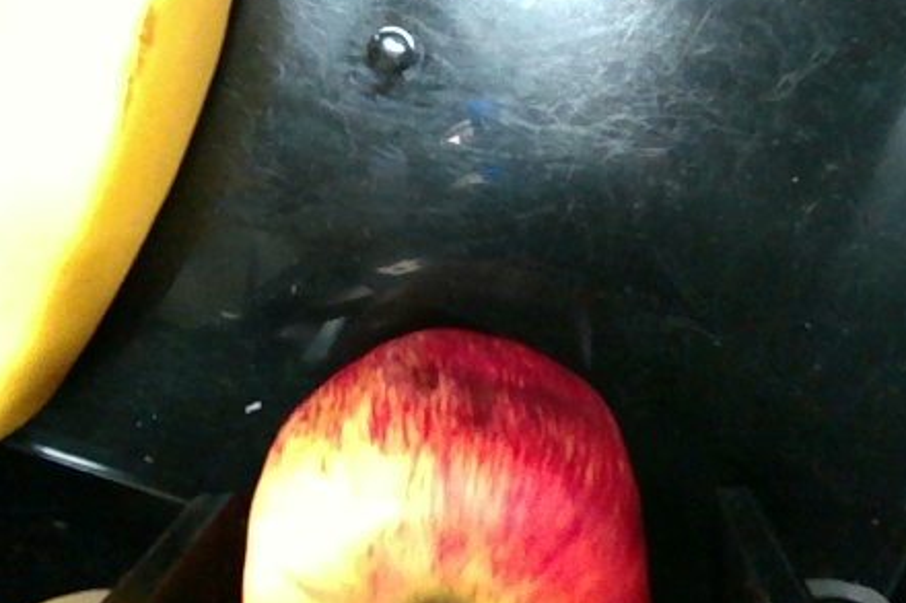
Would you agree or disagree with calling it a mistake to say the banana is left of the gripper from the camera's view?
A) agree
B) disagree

B

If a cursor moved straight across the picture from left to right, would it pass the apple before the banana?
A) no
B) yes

A

